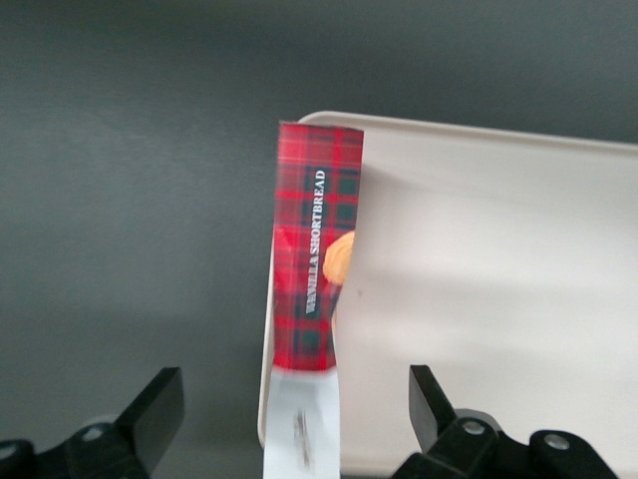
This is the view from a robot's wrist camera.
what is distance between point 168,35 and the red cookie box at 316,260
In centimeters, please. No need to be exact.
21 cm

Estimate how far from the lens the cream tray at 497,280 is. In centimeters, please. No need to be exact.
30 cm

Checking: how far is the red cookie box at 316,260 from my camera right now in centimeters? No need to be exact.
19 cm

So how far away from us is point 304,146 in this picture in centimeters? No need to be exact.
18 cm

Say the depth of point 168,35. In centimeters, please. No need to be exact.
28 cm

